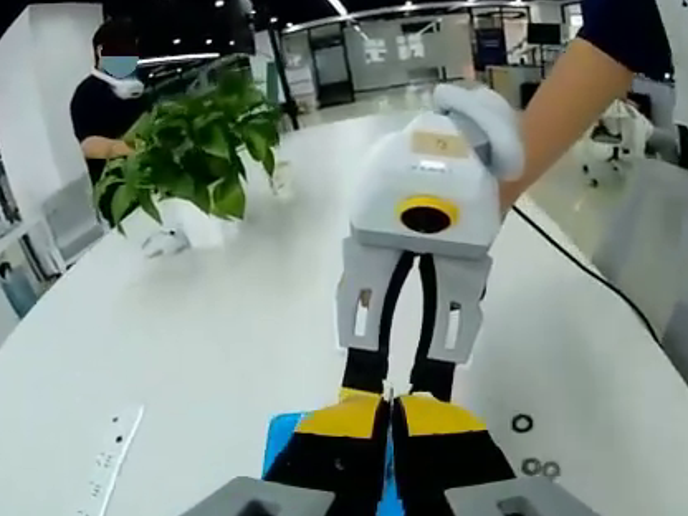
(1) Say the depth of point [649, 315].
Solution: 0.282 meters
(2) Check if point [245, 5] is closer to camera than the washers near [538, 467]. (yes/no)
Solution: No
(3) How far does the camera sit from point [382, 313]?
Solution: 0.189 meters
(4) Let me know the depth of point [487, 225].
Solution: 0.158 meters
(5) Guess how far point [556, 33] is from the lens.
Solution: 3.263 meters
